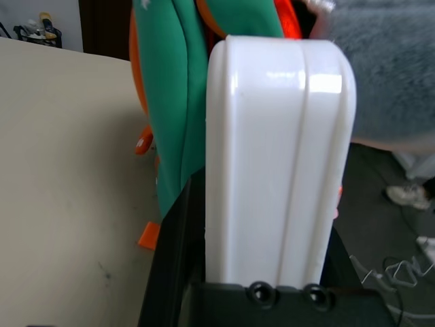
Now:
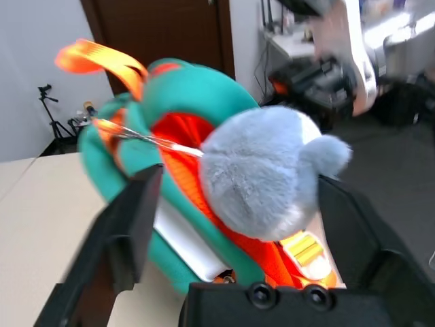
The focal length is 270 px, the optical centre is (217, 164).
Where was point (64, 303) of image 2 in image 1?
on the gripper
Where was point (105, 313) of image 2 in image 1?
on the gripper
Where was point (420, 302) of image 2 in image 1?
on the gripper
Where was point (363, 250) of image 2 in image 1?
on the gripper
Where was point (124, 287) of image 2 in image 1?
on the gripper
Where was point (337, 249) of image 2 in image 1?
on the gripper
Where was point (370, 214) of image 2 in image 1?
on the gripper
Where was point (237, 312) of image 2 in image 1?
on the gripper
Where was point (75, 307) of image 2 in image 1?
on the gripper
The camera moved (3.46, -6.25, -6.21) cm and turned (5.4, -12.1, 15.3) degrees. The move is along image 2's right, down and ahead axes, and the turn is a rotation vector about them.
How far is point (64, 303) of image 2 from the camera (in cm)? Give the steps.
Match in image 1: it moves with the camera, so can't triangulate
Depth ≈ 5.9 cm
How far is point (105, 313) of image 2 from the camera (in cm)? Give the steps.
Match in image 1: it moves with the camera, so can't triangulate
Depth ≈ 7.5 cm
